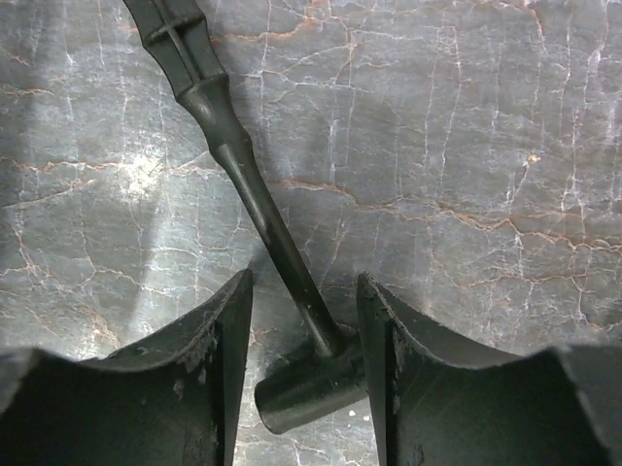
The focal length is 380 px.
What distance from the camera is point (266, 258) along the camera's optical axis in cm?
15.3

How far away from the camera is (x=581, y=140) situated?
15.2 centimetres

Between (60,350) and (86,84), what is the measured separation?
0.350ft

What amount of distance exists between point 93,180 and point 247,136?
6.2 cm

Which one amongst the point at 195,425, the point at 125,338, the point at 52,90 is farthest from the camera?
the point at 125,338

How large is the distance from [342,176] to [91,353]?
0.416 ft

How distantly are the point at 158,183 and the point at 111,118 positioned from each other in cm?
2.8

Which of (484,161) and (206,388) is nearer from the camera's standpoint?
(206,388)

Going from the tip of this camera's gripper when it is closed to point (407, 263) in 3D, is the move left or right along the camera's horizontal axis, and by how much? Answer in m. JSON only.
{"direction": "right", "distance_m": 0.043}

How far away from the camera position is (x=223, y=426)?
0.312ft

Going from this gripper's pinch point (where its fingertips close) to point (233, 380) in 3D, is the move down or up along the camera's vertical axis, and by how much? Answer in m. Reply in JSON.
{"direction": "down", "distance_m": 0.024}

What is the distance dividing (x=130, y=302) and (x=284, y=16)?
12.4 centimetres

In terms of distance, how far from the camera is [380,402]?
105mm

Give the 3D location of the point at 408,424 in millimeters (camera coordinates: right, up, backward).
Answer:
(20, -39, -77)

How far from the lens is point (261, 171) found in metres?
0.146

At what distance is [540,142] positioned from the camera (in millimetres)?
151

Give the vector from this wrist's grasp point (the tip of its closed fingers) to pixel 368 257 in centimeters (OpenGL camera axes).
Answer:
(2.6, 0.8, -0.7)

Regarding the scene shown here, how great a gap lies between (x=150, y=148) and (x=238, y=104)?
37mm

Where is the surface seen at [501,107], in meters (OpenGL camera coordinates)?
(0.075, 0.050, -0.147)

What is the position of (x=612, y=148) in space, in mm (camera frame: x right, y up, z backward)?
(123, 35, -153)

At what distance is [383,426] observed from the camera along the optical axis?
0.332 ft

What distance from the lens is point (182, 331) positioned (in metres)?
0.089

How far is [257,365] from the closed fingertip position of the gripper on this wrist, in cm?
4.6

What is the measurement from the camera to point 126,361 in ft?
0.220

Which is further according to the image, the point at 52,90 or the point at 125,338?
the point at 125,338

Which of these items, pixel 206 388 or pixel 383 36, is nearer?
pixel 206 388

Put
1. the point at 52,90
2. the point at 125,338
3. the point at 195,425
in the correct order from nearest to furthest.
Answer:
the point at 195,425 → the point at 52,90 → the point at 125,338
